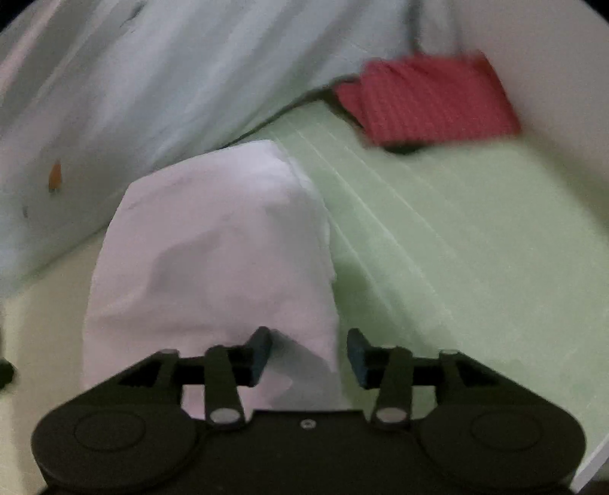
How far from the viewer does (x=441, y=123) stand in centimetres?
32.0

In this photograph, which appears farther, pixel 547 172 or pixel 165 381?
pixel 547 172

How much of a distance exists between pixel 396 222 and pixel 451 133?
0.176 meters

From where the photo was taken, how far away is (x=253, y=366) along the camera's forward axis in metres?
0.093

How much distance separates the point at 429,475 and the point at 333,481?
17mm

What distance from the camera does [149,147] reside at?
0.352m

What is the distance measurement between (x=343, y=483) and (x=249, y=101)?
463mm

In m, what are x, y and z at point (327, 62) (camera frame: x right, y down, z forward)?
(0.026, -0.332, 0.384)

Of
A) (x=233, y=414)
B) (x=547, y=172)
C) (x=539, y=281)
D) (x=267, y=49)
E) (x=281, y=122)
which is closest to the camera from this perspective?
(x=233, y=414)

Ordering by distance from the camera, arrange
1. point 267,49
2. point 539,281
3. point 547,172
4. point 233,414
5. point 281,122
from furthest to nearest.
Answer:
point 281,122, point 267,49, point 547,172, point 539,281, point 233,414

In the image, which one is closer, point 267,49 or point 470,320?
point 470,320

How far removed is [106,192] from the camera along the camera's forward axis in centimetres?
35.9

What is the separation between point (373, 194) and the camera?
0.971 feet

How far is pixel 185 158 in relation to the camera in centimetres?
40.2

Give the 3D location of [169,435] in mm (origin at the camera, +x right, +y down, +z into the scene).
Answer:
(-28, 34, 44)

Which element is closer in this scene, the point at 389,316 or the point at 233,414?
the point at 233,414

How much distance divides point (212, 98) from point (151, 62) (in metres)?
0.111

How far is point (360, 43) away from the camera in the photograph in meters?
0.369

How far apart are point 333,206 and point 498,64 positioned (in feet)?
1.232

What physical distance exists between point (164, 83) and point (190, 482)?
42.4 centimetres

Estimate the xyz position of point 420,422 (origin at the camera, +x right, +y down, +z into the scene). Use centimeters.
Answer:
(2.3, 3.3, 5.0)

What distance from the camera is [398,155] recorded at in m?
0.332

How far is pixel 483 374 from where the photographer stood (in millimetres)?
69
